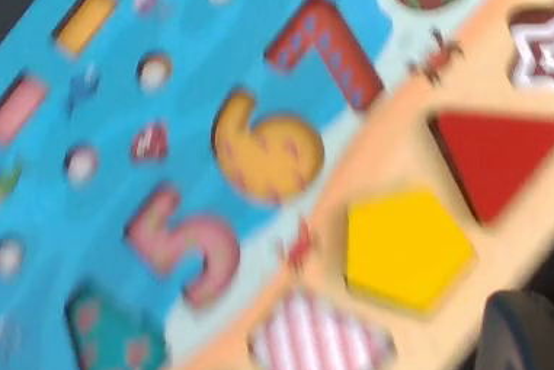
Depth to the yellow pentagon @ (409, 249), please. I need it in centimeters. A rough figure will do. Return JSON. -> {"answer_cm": 25}
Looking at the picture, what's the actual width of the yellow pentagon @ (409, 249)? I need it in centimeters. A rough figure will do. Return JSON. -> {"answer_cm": 3}
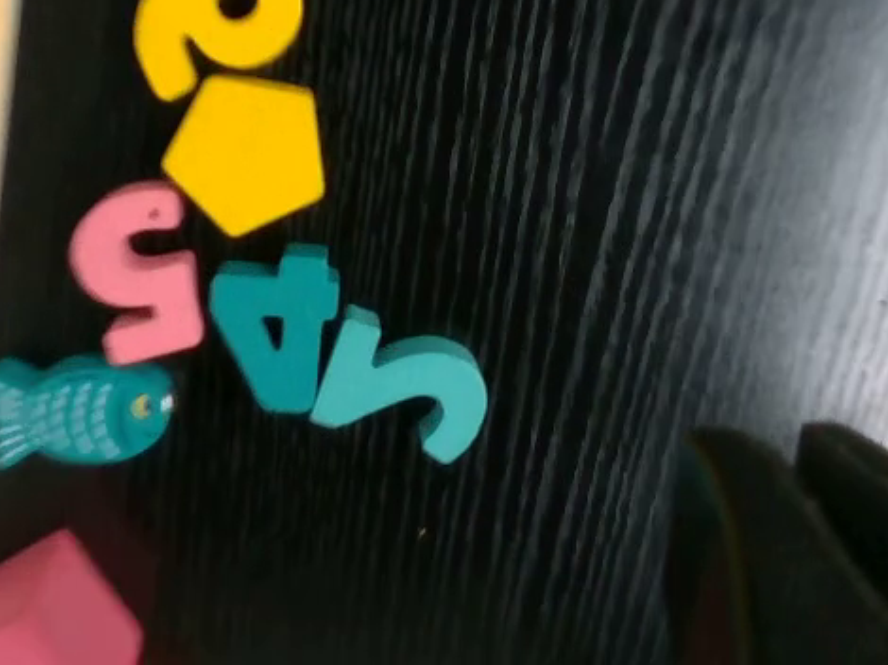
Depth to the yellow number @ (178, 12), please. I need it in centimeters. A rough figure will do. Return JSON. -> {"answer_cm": 24}
